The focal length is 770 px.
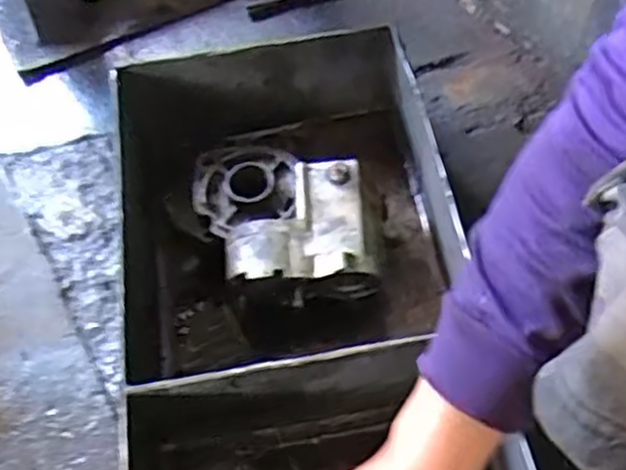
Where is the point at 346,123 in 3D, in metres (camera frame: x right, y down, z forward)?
(0.035, -0.115, 0.797)

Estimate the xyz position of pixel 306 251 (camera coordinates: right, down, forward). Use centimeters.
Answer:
(-0.6, 1.4, 64.7)

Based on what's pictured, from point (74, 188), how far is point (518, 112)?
18.64 inches

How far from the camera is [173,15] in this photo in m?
0.943

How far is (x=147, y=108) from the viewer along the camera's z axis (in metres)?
0.750

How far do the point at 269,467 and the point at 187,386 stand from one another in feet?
0.406

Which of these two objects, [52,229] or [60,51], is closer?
[52,229]

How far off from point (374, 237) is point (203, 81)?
0.232 meters

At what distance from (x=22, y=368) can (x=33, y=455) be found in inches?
3.33

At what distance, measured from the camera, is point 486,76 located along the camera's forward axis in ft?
2.791

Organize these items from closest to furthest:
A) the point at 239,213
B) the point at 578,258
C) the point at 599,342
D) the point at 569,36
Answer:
the point at 599,342 → the point at 578,258 → the point at 239,213 → the point at 569,36

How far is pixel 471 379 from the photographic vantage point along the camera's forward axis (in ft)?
1.295

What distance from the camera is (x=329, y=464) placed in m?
0.615

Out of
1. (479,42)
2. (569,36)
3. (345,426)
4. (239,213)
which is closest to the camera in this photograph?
(345,426)

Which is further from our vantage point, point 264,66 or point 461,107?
point 461,107

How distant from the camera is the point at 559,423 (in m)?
0.274

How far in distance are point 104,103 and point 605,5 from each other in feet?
1.717

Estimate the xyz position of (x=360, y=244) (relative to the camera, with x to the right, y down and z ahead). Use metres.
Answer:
(0.040, 0.008, 0.644)

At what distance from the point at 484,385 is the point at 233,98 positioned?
1.501 ft

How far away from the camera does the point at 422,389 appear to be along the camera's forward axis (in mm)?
422

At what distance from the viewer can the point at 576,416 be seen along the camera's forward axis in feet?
0.874

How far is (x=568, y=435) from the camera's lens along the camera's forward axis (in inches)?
10.61

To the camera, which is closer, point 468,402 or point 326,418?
point 468,402
